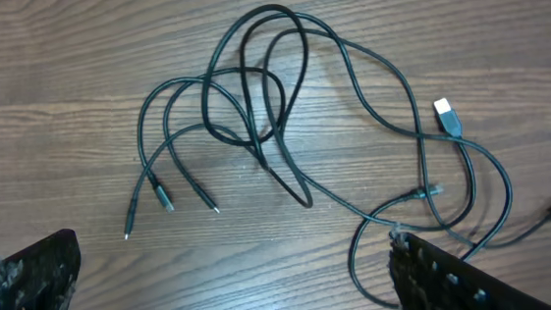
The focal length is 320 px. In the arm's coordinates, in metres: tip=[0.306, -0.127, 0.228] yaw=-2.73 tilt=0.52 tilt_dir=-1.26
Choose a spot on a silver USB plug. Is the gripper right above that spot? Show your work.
Silver USB plug: at (447, 117)
Where the gripper would land: (222, 181)
Gap right in the picture ≈ 0.236 m
Gap up in the picture ≈ 0.070 m
Picture right, in the arm's axes = (cos(yaw), sin(yaw)) = (cos(-2.73), sin(-2.73)) = (-0.916, -0.400)
Picture up, in the arm's axes = (-sin(yaw), cos(yaw)) = (0.400, -0.916)
Move = gap right · picture right + gap up · picture up = 0.236 · (-0.916, -0.400) + 0.070 · (0.400, -0.916) = (-0.188, -0.159) m
Target = tip + move = (0.306, -0.127) + (-0.188, -0.159) = (0.118, -0.286) m
Distance to move = √((-0.188)² + (-0.159)²) = 0.246 m
Lined up (within 0.02 m)? 0.246 ≥ 0.02, so no
